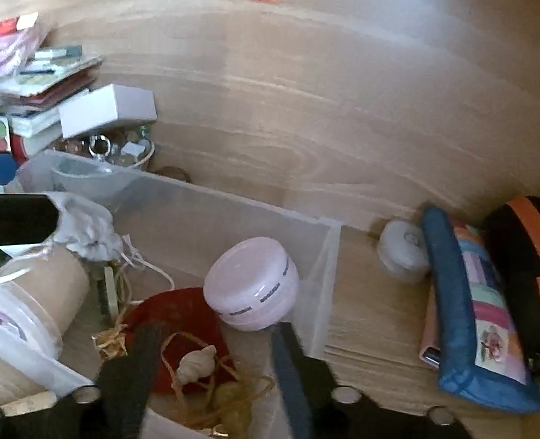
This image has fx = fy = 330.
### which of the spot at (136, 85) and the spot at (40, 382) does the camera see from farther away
The spot at (136, 85), by depth.

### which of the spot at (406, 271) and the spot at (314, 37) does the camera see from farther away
The spot at (406, 271), by depth.

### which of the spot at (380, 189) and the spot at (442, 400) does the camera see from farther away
The spot at (380, 189), by depth.

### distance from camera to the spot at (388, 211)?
About 344mm from the camera.

